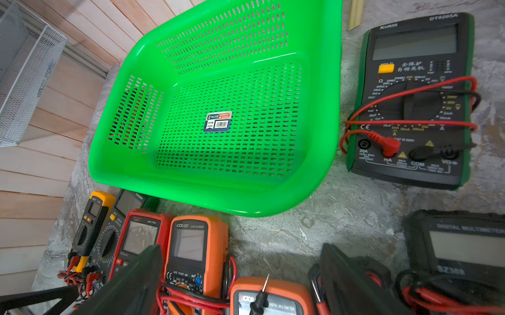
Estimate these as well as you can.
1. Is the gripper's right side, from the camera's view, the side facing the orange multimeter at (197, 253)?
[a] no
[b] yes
a
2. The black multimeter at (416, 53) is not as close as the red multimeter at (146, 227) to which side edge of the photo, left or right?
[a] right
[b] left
b
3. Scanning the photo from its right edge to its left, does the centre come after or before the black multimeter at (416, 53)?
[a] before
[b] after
b
